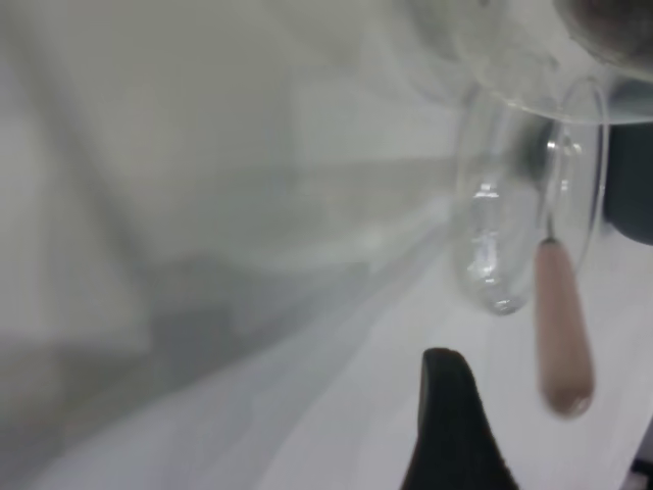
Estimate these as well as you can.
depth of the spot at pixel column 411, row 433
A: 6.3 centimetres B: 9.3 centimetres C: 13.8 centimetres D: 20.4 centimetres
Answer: D
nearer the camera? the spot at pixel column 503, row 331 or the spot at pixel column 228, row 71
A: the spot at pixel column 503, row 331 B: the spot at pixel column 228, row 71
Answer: B
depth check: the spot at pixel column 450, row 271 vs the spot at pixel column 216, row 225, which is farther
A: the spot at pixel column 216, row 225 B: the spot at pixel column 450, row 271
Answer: B
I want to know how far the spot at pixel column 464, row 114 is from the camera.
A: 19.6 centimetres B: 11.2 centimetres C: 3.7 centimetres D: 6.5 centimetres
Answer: A
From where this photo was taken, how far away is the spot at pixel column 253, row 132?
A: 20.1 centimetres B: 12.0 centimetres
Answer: B
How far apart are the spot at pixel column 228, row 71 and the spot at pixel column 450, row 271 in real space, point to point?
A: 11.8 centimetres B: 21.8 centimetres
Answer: A
